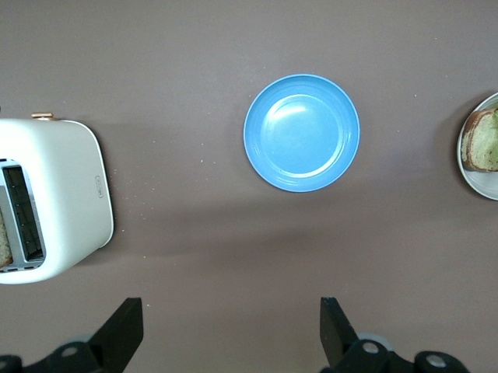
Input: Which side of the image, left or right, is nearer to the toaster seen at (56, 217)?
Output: Left.
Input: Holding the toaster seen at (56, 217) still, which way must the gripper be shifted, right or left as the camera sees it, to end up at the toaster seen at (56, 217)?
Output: Left.
